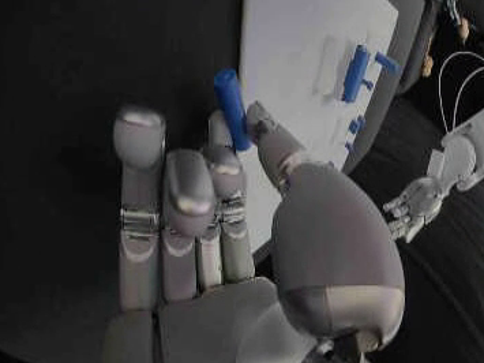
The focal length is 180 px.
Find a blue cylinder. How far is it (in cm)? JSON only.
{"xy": [356, 71], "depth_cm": 18.6}
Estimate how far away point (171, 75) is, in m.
0.099
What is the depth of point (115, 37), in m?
0.067
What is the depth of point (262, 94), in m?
0.152
